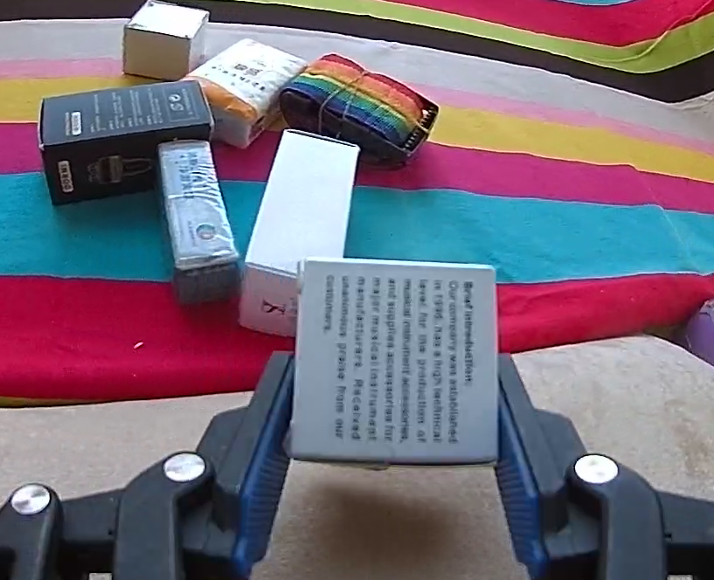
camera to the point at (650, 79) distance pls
0.50 m, roughly.

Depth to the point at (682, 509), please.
That's 0.07 m.

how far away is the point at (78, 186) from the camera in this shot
About 0.23 m.

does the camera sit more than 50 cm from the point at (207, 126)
No.

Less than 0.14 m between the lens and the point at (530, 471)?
Yes.

